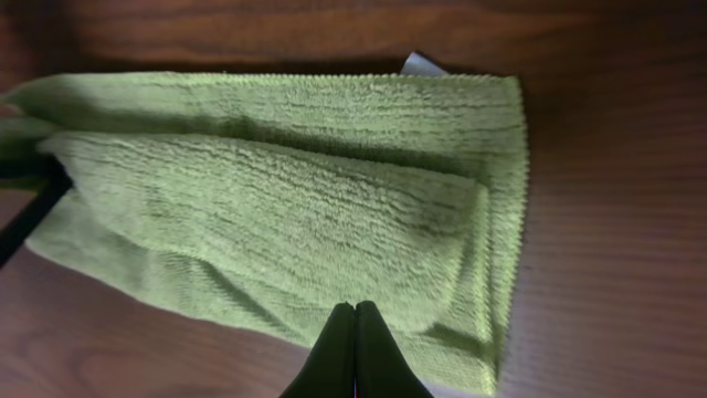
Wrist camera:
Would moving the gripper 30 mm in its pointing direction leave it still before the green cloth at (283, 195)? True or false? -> true
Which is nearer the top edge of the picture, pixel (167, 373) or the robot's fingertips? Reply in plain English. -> The robot's fingertips are nearer the top of the picture than pixel (167, 373).
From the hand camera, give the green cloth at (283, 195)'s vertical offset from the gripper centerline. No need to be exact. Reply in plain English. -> According to the wrist camera, the green cloth at (283, 195) sits relative to the claw's center line at 11 mm up.
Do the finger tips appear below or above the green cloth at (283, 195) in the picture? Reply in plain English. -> In the picture, the finger tips are below the green cloth at (283, 195).
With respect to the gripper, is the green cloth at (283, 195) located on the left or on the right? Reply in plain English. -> To line up with the green cloth at (283, 195), the gripper must shift left.
